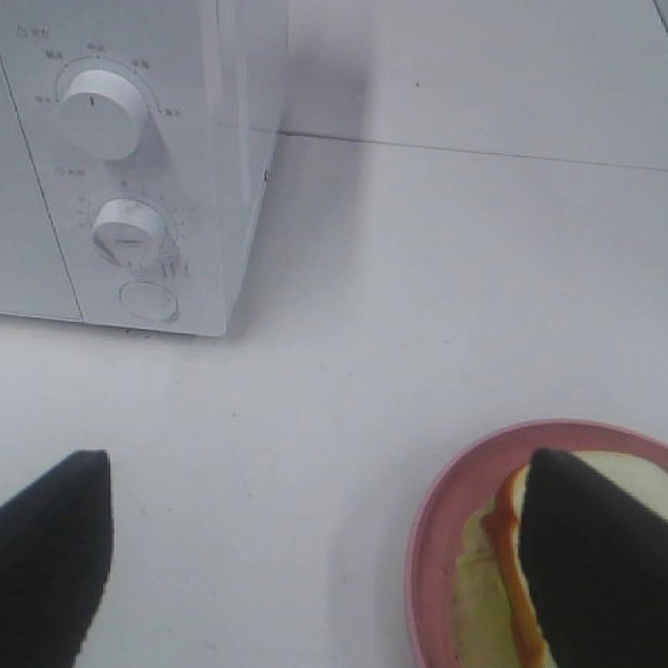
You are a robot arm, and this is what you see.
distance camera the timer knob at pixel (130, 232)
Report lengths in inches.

Approximately 14.6 inches

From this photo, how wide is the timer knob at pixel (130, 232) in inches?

Approximately 1.4 inches

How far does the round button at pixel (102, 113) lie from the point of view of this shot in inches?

Approximately 12.5 inches

